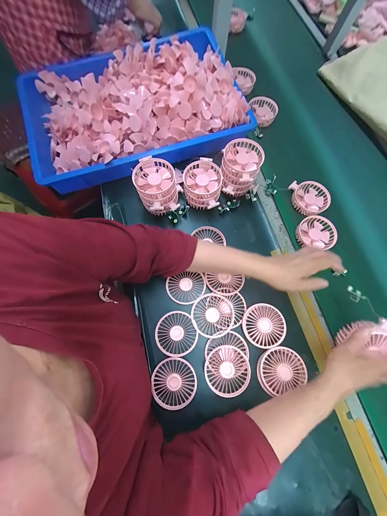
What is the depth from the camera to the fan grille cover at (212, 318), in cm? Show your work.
Edge pixels: (212, 293), (212, 338)
Actual size across the line of sight ~ 9.7 cm
Apparent size = 338 - 293 = 45 px
Focal length ~ 200 px
Distance from the camera = focal length * actual size / apparent size = 200 * 9.7 / 45 = 43.1 cm
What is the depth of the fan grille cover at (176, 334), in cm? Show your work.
Edge pixels: (176, 311), (176, 357)
Actual size across the line of sight ~ 9.8 cm
Apparent size = 357 - 311 = 46 px
Distance from the camera = focal length * actual size / apparent size = 200 * 9.8 / 46 = 42.6 cm
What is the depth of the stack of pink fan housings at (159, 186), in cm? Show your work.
Edge pixels: (145, 157), (168, 212)
Actual size across the line of sight ~ 14.0 cm
Apparent size = sqrt((168 - 145)**2 + (212 - 157)**2) = 60 px
Distance from the camera = focal length * actual size / apparent size = 200 * 14.0 / 60 = 46.7 cm
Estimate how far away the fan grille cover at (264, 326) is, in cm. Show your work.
Edge pixels: (264, 303), (264, 349)
Actual size across the line of sight ~ 9.6 cm
Apparent size = 349 - 303 = 46 px
Distance from the camera = focal length * actual size / apparent size = 200 * 9.6 / 46 = 41.7 cm
